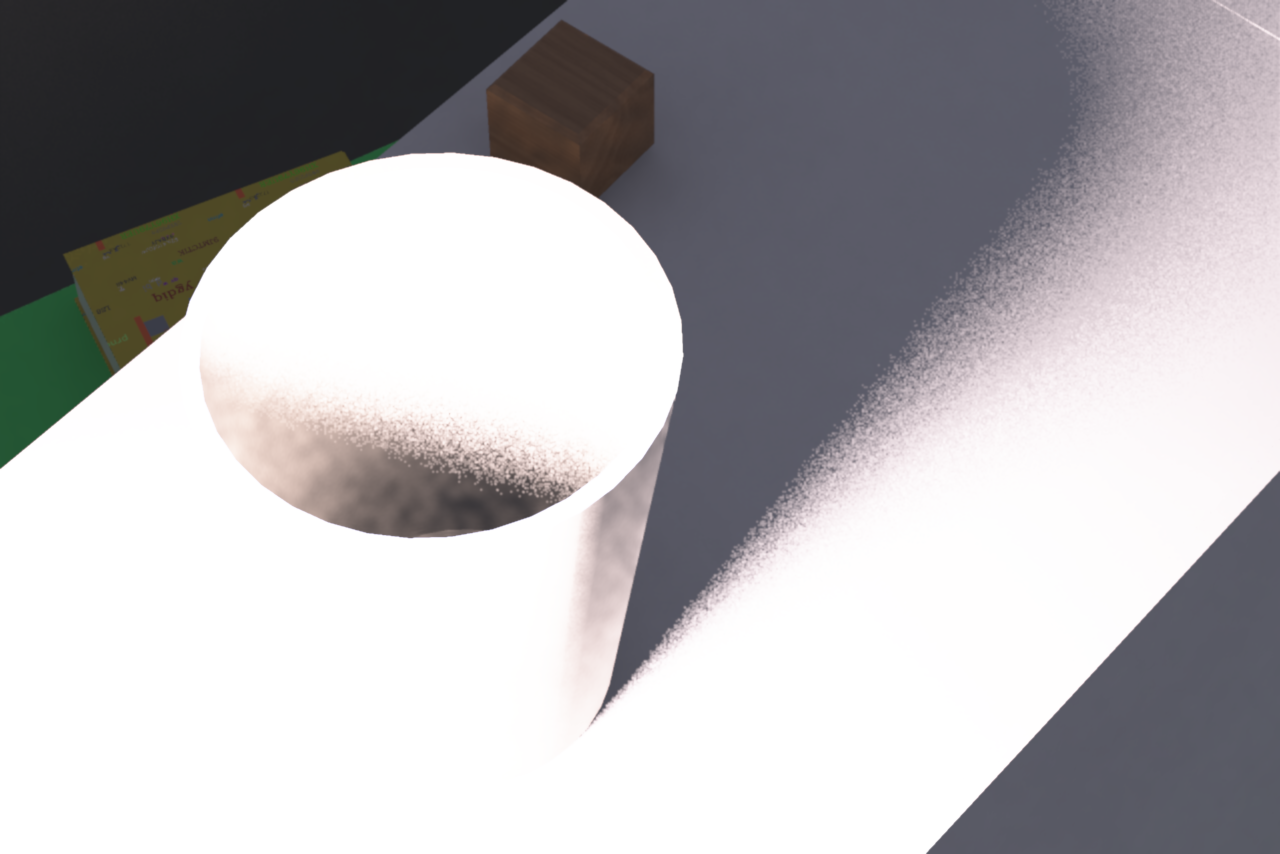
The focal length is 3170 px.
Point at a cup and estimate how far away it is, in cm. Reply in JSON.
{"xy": [439, 421], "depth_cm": 54.5}
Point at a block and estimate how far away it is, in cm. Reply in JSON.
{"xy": [572, 110], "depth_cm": 59.9}
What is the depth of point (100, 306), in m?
1.30
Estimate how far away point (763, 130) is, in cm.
62.6
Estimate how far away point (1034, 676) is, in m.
0.55
